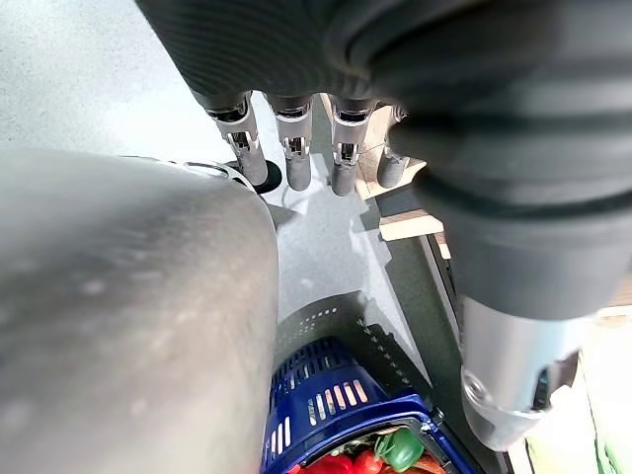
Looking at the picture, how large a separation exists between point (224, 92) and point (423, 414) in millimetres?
433

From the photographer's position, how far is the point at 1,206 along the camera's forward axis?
0.097 metres

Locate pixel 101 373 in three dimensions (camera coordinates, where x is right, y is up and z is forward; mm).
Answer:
(-49, -26, 69)

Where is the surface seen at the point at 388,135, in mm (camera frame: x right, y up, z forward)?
(14, 26, 68)

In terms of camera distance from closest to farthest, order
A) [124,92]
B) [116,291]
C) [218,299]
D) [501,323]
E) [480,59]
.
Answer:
[480,59]
[501,323]
[116,291]
[218,299]
[124,92]

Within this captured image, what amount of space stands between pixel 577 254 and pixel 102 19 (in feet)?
2.661

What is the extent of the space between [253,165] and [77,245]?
89 mm

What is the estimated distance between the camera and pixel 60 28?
56.2cm

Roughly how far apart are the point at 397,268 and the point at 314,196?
0.257m

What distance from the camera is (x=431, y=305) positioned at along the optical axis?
74.2 cm

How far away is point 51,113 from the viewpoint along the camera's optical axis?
587mm

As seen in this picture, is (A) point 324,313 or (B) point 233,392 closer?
(B) point 233,392

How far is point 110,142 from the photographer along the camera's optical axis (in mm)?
612

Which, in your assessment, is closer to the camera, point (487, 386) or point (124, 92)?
point (487, 386)

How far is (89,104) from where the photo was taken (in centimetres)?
59.4

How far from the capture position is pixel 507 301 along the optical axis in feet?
0.198

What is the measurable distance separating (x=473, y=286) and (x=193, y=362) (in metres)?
0.077

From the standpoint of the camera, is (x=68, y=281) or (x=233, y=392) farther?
(x=233, y=392)

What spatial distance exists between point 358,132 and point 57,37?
0.744m

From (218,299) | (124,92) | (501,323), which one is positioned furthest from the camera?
(124,92)

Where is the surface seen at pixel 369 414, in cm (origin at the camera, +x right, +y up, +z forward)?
(5.9, -20.3, 39.8)

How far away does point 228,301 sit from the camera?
0.119m

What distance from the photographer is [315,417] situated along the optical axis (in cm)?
42.7
